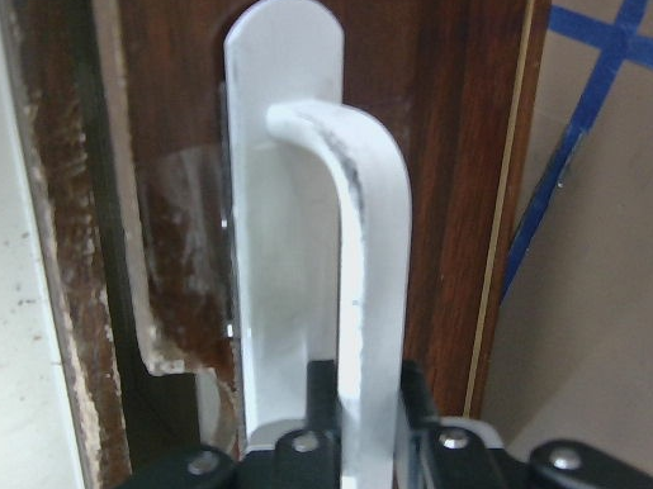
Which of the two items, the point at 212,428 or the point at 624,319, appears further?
the point at 624,319

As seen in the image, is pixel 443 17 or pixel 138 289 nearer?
pixel 138 289

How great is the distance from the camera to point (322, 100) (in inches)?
5.14

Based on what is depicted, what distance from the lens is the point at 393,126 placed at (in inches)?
6.87

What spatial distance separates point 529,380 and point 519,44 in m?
0.164

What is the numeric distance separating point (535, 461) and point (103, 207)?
0.114 m

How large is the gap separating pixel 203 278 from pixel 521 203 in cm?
19.0

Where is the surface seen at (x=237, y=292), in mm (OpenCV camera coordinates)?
(-20, 11, 136)

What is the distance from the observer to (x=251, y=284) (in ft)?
0.443

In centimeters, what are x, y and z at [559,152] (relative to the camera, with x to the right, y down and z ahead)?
(10.1, -4.0, 25.8)

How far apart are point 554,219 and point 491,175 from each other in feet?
0.122

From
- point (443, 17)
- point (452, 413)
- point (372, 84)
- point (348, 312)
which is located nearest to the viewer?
point (348, 312)

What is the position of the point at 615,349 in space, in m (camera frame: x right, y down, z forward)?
(0.127, 0.046, 0.261)

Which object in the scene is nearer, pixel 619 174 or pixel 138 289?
pixel 138 289

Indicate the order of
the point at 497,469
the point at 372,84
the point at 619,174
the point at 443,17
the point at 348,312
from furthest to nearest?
1. the point at 619,174
2. the point at 443,17
3. the point at 372,84
4. the point at 348,312
5. the point at 497,469

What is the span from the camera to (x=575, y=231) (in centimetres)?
26.2

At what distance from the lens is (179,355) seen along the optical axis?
0.136m

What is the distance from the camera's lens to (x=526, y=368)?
0.301 meters

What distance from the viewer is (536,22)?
243mm

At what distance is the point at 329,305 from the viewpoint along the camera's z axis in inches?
5.88

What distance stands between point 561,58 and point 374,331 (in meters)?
0.181

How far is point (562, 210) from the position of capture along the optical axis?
26.4 centimetres

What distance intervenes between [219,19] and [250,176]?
0.104 feet
